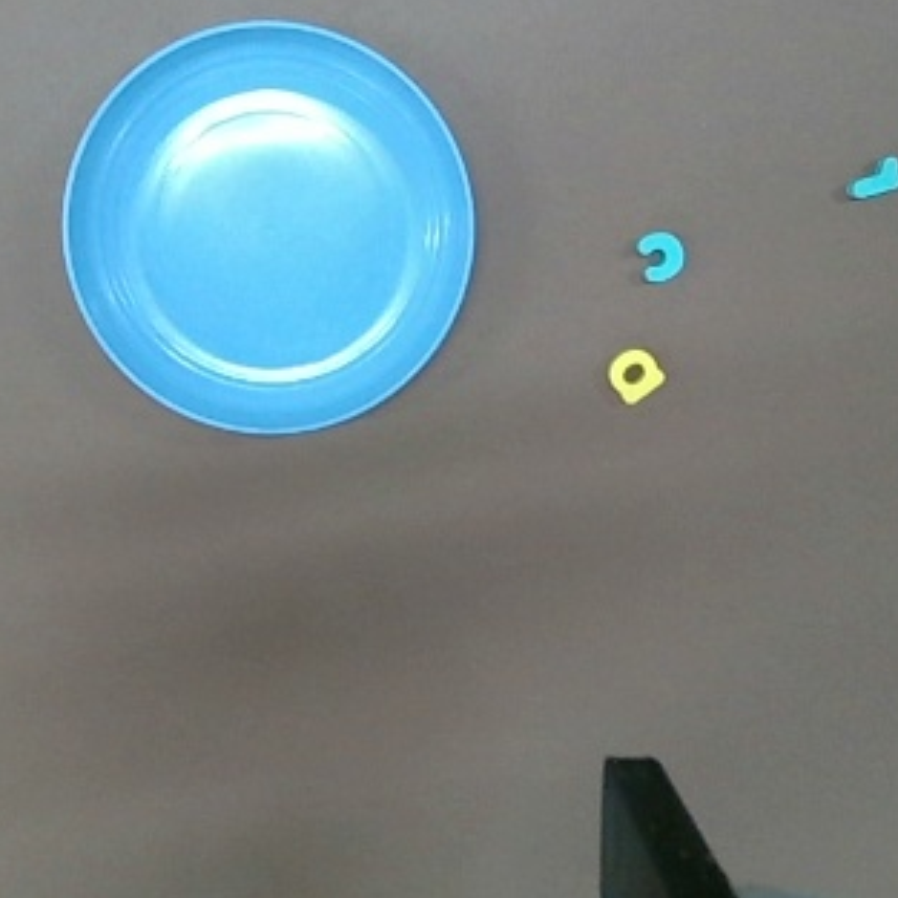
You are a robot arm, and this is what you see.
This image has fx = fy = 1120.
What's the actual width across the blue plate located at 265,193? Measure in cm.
19.5
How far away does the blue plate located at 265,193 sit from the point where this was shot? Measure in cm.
54.9
